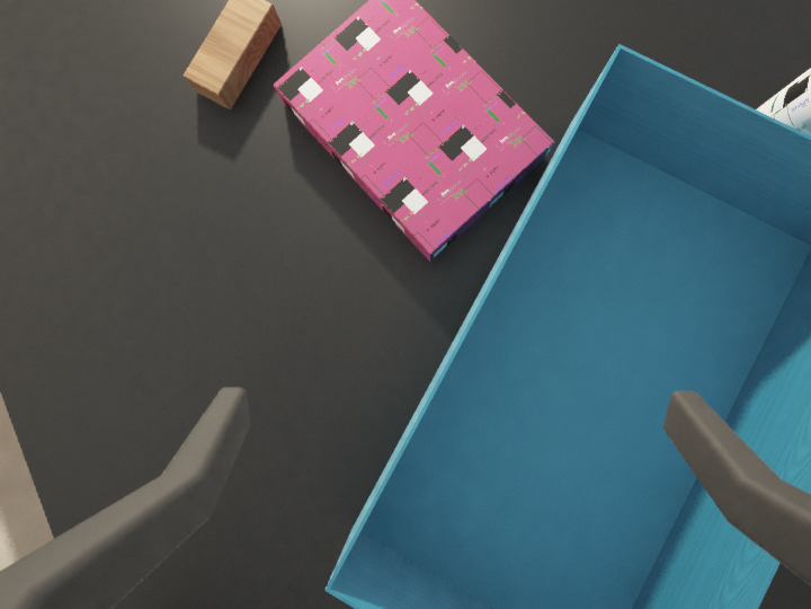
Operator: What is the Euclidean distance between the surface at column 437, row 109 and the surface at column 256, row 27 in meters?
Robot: 0.16
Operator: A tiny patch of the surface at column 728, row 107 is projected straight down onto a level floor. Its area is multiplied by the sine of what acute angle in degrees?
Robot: 1
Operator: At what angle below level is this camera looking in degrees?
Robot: 84
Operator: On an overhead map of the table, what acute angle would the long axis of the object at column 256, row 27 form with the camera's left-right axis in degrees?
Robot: 61
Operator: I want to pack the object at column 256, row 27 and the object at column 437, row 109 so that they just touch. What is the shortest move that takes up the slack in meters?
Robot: 0.04
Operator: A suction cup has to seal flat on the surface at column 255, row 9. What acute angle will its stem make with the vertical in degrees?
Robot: 0
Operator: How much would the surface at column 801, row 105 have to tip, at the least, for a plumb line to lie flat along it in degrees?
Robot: 0
